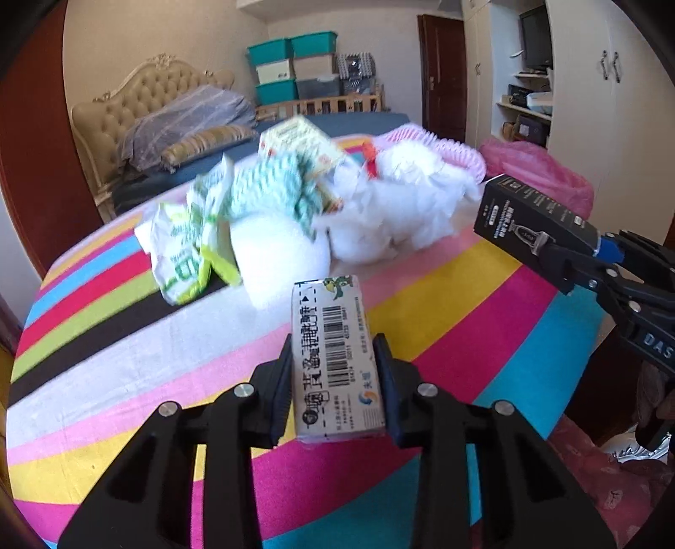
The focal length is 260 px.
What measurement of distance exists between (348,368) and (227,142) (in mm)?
1489

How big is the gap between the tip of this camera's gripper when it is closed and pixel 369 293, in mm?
55

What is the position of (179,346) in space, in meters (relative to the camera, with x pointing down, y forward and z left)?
(0.048, 0.151, 0.109)

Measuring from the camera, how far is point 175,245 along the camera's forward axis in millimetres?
161

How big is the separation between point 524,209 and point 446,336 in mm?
100

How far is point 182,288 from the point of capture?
0.578 ft

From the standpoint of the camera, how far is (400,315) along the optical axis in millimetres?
159

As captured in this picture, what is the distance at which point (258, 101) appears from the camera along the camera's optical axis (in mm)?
2916

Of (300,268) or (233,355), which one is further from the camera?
(300,268)

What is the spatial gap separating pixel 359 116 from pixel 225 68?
2064 millimetres

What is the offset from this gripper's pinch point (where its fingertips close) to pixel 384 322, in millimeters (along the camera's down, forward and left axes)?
(-7, 26, -29)

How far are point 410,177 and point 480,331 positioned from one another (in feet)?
0.578

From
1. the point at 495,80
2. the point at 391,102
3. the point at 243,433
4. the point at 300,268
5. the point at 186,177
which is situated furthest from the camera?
the point at 391,102

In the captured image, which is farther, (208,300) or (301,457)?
(208,300)

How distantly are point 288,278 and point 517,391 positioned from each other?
6.41 inches

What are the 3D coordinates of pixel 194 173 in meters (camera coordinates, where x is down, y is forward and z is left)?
(-0.509, 1.065, 0.699)

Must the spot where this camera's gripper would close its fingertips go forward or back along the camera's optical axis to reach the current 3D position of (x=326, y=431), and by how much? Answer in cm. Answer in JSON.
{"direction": "back", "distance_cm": 5.1}

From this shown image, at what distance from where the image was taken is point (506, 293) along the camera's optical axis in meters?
0.164

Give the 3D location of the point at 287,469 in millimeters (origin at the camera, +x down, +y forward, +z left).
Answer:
(92, 98, 24)

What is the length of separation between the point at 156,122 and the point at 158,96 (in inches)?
25.67

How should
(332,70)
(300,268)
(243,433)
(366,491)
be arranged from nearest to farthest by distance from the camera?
(243,433) < (366,491) < (300,268) < (332,70)

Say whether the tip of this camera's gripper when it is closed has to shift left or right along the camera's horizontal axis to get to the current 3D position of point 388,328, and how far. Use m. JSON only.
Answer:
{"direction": "right", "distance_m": 0.031}

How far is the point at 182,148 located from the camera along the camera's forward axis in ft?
3.588

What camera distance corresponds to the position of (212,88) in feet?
5.203

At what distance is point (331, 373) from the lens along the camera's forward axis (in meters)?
0.093

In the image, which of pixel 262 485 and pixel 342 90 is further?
pixel 342 90

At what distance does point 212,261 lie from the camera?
0.549 ft
